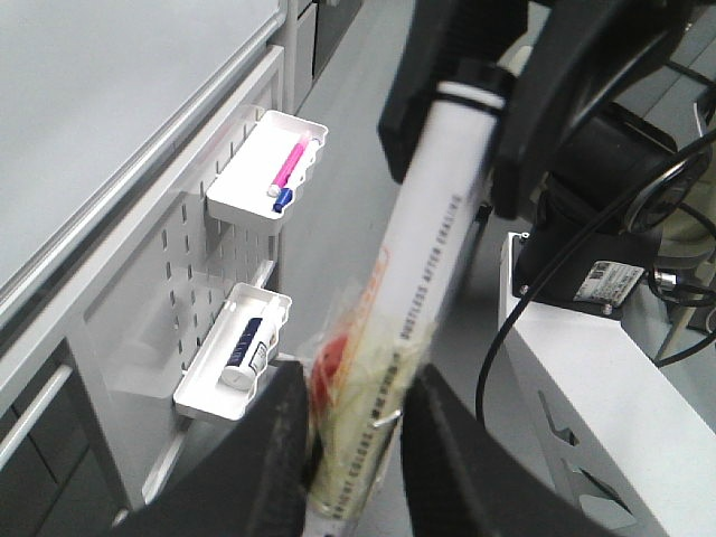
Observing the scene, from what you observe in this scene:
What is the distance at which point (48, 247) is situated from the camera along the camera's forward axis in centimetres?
33.4

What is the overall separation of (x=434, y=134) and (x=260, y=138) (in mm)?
619

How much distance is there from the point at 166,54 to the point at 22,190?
0.559 ft

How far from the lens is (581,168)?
403 mm

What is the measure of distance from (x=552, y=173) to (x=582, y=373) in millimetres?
165

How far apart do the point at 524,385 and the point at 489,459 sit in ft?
1.412

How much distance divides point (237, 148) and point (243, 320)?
0.783 feet

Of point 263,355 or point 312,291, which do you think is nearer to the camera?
point 263,355

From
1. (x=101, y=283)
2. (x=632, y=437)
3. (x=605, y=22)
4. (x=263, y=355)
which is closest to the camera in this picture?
(x=605, y=22)

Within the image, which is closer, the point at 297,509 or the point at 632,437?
the point at 297,509

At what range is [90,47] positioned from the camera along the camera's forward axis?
331mm

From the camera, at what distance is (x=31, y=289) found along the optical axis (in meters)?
0.324

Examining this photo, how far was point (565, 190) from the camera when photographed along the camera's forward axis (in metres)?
0.423

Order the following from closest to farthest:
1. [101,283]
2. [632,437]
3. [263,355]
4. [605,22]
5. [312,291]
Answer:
[605,22]
[101,283]
[632,437]
[263,355]
[312,291]

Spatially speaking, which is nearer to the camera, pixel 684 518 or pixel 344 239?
pixel 684 518

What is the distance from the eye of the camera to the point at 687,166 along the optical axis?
1.213ft

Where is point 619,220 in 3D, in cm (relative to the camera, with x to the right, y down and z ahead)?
(18.8, -1.8, 40.1)

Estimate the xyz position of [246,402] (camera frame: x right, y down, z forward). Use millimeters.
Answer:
(-137, 191, 678)

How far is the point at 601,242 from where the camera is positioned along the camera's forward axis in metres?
0.423

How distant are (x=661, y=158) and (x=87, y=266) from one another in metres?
0.401

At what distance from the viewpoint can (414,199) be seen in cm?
9.6

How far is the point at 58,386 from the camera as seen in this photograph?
387 mm

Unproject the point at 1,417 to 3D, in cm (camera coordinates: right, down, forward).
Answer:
(-22.4, 10.8, 34.9)
